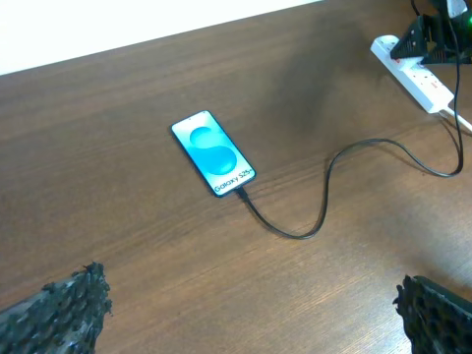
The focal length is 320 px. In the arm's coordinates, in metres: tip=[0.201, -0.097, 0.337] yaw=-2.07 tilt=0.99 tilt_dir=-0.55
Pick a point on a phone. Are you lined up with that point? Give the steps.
Phone: at (222, 165)
Spot straight below the gripper: (232, 347)
Error right in the picture ≈ -0.029 m
Error up in the picture ≈ 0.261 m
Picture right, in the arm's axes = (cos(yaw), sin(yaw)) = (cos(-2.07), sin(-2.07)) = (-0.479, -0.878)
Picture up, in the arm's axes = (-sin(yaw), cos(yaw)) = (0.878, -0.479)
Move = error right · picture right + error up · picture up = -0.029 · (-0.479, -0.878) + 0.261 · (0.878, -0.479) = (0.243, -0.100) m
Goal = tip + move = (0.201, -0.097) + (0.243, -0.100) = (0.444, -0.197) m
Distance to move = √(0.243² + (-0.100)²) = 0.263 m
Lined up (within 0.02 m)? 0.263 ≥ 0.02, so no
